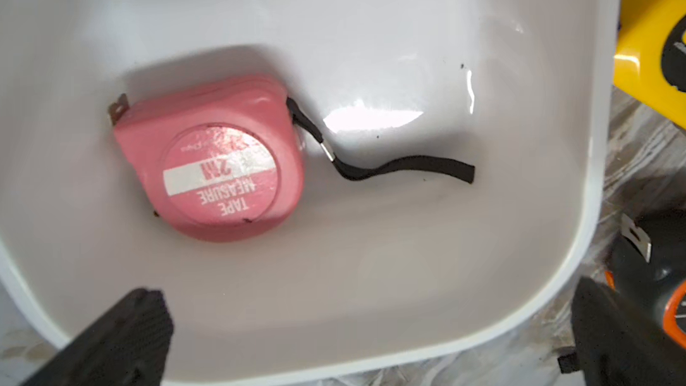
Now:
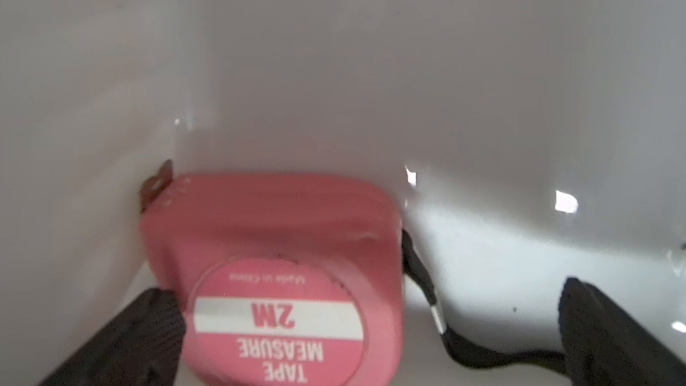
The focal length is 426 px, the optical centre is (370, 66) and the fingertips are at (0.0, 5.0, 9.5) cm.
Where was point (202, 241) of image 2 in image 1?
[158, 132]
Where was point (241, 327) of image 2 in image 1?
[197, 183]
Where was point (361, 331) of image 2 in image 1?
[273, 161]
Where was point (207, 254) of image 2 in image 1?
[163, 139]
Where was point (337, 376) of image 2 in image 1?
[267, 197]
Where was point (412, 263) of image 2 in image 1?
[300, 118]
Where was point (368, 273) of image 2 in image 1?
[267, 122]
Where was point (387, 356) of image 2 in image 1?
[295, 174]
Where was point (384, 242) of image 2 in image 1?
[274, 101]
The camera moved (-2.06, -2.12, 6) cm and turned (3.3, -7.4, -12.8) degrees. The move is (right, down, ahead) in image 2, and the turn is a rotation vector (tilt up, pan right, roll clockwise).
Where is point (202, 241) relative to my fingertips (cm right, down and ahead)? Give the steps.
Same point in image 1: (158, 132)
Lens distortion: small
With the camera's turn undone = (158, 132) rotated by (-3.3, 7.4, 12.8) degrees = (210, 112)
Disparity in y = 112 - 241 = -129 px
Pixels from centre = 112 - 66 = 46 px
Depth = (focal length × move down - pixels from centre × move ahead) / disparity = (426 × (-2.12) - 46 × 6) / (-129) = (-903.12 - 276) / (-129) = -1179.12 / (-129) = 9.1 cm
Right of the camera ≈ -3.6 cm
Down from the camera ≈ 3.5 cm
Offset = (right, down, depth) - fingertips = (-3.6, 3.5, 9.1) - (0.0, 5.0, 9.5) = (-3.6, -1.5, -0.4) cm
Would the fingertips close on that exact spot? maybe
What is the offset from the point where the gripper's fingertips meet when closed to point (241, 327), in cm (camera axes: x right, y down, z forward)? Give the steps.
Same point in image 1: (197, 183)
Lens distortion: small
With the camera's turn undone = (197, 183) rotated by (-3.3, 7.4, 12.8) degrees = (233, 169)
Disparity in y = 169 - 327 = -158 px
Pixels from centre = 169 - 66 = 103 px
Depth = (focal length × move down - pixels from centre × move ahead) / disparity = (426 × (-2.12) - 103 × 6) / (-158) = (-903.12 - 618) / (-158) = -1521.12 / (-158) = 9.6 cm
Right of the camera ≈ -2.9 cm
Down from the camera ≈ 5.5 cm
Offset = (right, down, depth) - fingertips = (-2.9, 5.5, 9.6) - (0.0, 5.0, 9.5) = (-2.9, 0.5, 0.1) cm
Would the fingertips close on that exact spot? maybe
